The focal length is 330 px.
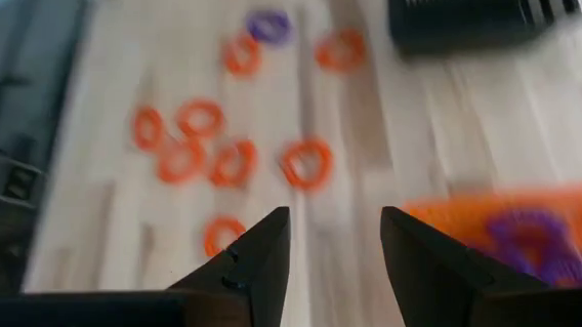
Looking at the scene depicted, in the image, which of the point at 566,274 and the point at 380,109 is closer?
the point at 566,274

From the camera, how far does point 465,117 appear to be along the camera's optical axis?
311 mm

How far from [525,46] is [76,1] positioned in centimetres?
63.5

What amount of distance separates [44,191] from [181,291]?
47.5 cm

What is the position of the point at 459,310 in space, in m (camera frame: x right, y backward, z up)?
(0.031, -0.060, -0.027)

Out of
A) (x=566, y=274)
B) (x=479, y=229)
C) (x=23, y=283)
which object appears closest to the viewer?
(x=566, y=274)

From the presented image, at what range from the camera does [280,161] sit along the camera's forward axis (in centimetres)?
34.7

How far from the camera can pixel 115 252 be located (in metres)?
0.36

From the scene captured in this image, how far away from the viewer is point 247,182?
0.35 m

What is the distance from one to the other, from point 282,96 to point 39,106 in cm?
33.9

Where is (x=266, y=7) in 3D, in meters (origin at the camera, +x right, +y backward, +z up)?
(-0.031, -0.431, 0.202)

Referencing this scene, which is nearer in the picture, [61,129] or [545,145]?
[545,145]

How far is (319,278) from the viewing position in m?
0.30

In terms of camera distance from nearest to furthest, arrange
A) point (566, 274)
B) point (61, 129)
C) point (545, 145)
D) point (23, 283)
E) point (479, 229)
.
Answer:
point (566, 274) < point (479, 229) < point (545, 145) < point (23, 283) < point (61, 129)

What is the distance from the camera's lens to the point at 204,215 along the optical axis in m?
0.35

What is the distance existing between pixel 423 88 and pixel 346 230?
16.5 cm

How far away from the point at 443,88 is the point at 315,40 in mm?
157

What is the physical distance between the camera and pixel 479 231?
0.26 meters

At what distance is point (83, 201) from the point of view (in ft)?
1.31

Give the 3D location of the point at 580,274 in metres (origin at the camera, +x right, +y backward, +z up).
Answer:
(0.203, -0.219, -0.078)

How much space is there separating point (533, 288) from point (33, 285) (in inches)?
18.59

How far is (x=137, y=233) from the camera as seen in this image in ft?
1.20

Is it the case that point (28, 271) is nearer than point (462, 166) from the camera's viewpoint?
No
